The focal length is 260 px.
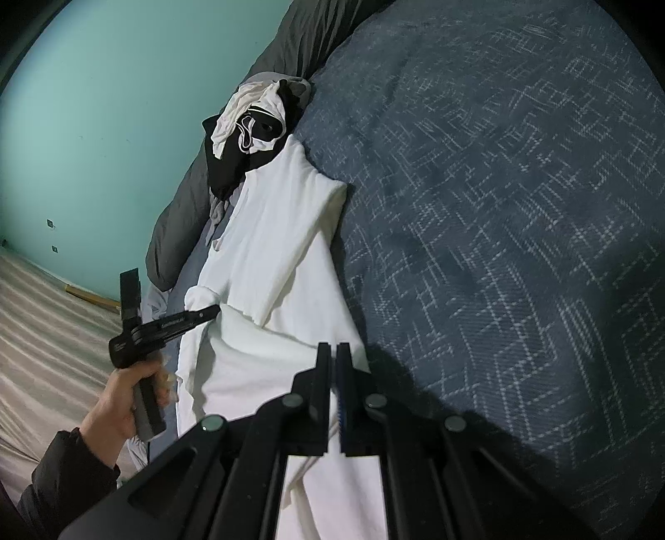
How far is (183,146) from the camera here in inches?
35.14

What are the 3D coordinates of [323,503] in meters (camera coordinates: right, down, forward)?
(-0.004, 0.114, 0.098)

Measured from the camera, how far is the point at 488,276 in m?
0.085

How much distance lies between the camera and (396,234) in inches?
5.23

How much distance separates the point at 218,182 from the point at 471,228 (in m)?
0.652

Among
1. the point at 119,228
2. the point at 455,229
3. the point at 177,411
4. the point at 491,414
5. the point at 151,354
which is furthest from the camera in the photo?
the point at 119,228

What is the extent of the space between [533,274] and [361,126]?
20.2cm

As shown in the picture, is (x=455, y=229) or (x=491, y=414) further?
(x=455, y=229)

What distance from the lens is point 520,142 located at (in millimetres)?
81

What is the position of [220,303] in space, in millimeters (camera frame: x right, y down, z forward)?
(-153, 25, 328)

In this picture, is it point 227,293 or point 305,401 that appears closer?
point 305,401

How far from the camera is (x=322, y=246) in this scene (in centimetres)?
17.2

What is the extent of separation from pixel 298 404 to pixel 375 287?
0.255 ft

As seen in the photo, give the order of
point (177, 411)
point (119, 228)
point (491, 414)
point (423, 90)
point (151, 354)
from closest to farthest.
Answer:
point (491, 414), point (423, 90), point (151, 354), point (177, 411), point (119, 228)

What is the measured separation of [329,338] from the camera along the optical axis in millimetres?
142

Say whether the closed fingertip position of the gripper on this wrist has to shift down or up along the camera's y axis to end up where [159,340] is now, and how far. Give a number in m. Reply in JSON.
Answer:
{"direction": "down", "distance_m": 0.031}

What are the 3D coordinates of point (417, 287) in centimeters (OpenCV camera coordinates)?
(3.9, 0.1, 11.2)

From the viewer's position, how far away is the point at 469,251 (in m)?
0.096

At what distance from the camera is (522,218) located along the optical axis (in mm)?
78

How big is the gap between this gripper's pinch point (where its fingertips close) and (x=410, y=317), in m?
0.045

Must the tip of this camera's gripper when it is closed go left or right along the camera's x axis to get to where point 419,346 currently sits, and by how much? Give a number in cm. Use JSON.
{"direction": "right", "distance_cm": 3.6}

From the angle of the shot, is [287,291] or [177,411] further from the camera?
[177,411]

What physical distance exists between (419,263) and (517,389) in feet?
0.235

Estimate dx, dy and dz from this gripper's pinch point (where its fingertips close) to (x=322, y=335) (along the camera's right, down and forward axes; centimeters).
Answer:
(-0.6, -0.8, 1.7)

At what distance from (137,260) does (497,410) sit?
1.899m

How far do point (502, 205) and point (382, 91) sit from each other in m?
0.196

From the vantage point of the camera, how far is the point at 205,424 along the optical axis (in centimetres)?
6.4
